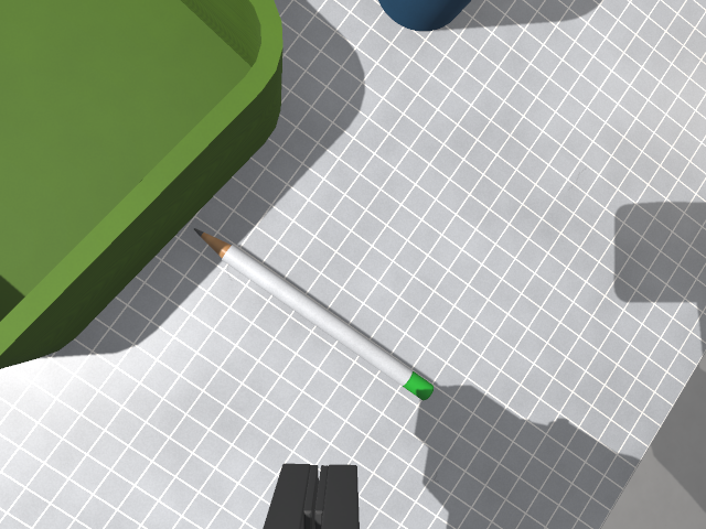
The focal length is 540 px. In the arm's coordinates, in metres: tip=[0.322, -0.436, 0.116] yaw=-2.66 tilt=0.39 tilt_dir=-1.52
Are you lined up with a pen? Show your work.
Pen: pixel (319, 316)
Where the gripper would land: (301, 413)
Offset right in the picture ≈ 0.007 m
Offset up in the picture ≈ 0.045 m
Picture right, in the arm's axes = (cos(yaw), sin(yaw)) = (cos(-2.66), sin(-2.66)) = (-0.886, -0.463)
Picture up, in the arm's axes = (-sin(yaw), cos(yaw)) = (0.463, -0.886)
Move = offset right · picture right + offset up · picture up = 0.007 · (-0.886, -0.463) + 0.045 · (0.463, -0.886) = (0.015, -0.043) m
Target = tip + move = (0.322, -0.436) + (0.015, -0.043) = (0.337, -0.479) m
Distance to move = √(0.015² + (-0.043)²) = 0.046 m
Lined up (within 0.02 m)? 0.046 ≥ 0.02, so no
